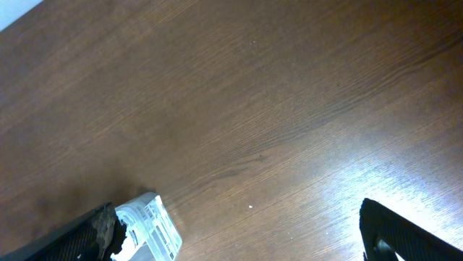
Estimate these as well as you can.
Camera frame question: should the TCP go up or down to point at the container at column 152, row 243?
[a] down [b] up
a
How far in front of the end effector tip, along its axis, is the container?
[a] 14.9 centimetres [b] 21.1 centimetres
a
Do I correct left or right to get aligned with the container?
[a] right [b] left
b
